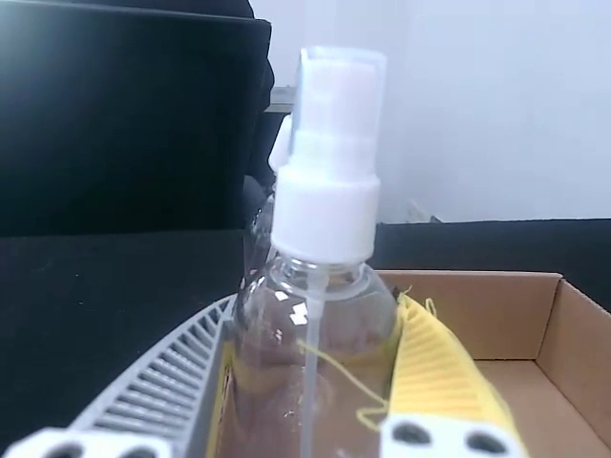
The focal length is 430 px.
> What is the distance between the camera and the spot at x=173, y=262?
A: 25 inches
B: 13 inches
B
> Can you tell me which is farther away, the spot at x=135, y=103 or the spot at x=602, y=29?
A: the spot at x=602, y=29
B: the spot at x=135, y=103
A
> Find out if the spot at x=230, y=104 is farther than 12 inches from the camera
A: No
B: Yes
B
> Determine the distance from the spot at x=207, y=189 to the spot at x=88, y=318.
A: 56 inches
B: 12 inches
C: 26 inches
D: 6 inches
B
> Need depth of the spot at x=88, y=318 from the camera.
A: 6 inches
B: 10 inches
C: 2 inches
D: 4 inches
B
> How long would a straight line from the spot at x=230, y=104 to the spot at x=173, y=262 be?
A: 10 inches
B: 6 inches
A
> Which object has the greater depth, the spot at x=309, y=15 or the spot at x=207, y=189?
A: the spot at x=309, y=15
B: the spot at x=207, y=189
A
